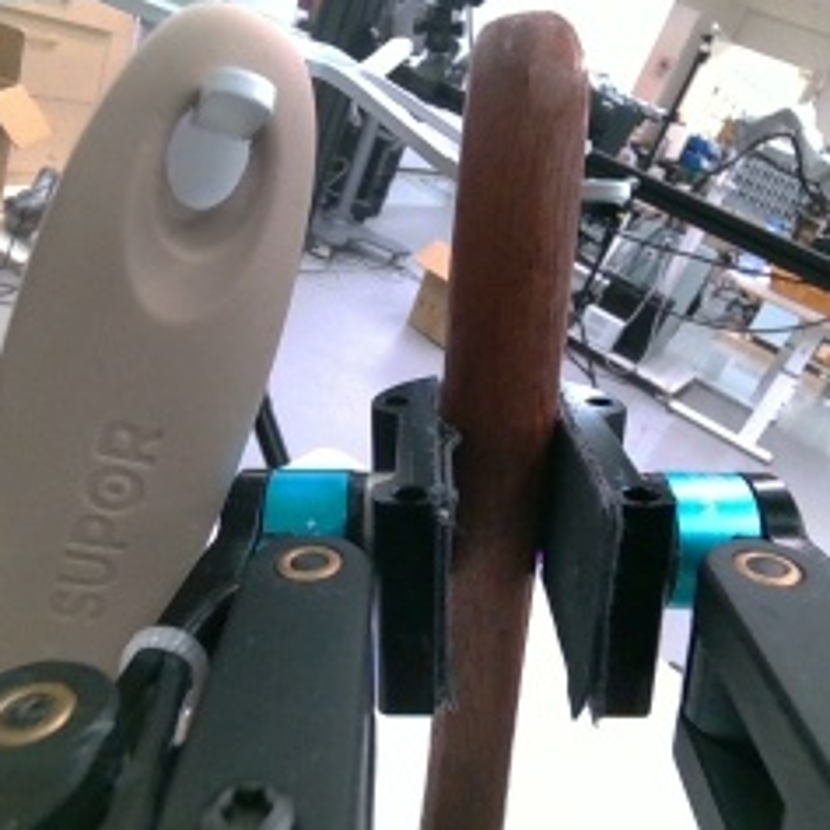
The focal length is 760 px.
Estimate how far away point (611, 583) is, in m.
0.079
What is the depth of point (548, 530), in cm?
10.2
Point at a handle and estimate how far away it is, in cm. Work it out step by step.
Pixel: (527, 85)
Opposite edges: (446, 417), (550, 426)
Size in pixels = √((550 − 446)² + (426 − 417)²) = 104 px
True size ≈ 1.3 cm
Distance from the camera = focal length × true size ÷ size in pixels = 760 × 1.3 ÷ 104 = 9.5 cm
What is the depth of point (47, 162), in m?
2.748
